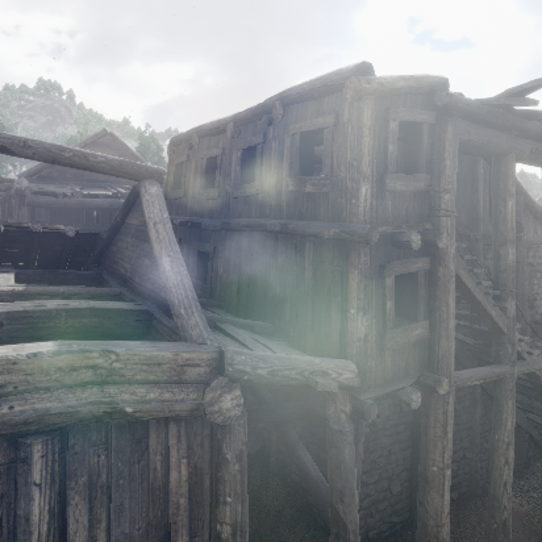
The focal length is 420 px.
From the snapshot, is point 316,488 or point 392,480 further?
point 392,480

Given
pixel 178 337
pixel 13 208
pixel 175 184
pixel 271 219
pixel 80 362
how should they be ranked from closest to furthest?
pixel 80 362
pixel 178 337
pixel 271 219
pixel 175 184
pixel 13 208

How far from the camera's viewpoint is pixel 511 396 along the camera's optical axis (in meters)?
10.3

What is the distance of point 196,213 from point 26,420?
351 inches

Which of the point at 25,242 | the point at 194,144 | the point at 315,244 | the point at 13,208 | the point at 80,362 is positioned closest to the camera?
the point at 80,362

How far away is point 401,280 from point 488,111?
3887 millimetres

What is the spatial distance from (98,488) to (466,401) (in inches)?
450

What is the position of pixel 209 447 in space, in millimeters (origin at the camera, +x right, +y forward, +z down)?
(-821, 5679, 2231)

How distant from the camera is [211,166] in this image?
12.2 m

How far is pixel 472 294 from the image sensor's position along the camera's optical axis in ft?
30.8

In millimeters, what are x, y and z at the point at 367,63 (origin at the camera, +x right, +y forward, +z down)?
(1735, 7462, -3781)

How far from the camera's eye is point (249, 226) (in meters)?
9.96

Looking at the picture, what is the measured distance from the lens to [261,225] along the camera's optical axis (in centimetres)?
956

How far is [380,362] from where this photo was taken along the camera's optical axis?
802 cm

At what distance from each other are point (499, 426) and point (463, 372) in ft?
6.66

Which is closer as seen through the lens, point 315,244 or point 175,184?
point 315,244

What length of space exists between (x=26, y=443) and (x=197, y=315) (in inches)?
102

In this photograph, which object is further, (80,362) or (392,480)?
(392,480)

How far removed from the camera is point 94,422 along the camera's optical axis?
16.0 feet

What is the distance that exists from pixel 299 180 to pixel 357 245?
1941 mm

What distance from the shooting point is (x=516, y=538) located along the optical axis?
1279cm

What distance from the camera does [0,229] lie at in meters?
9.62

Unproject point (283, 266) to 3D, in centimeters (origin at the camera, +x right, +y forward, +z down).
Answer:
(23, 909, -15)
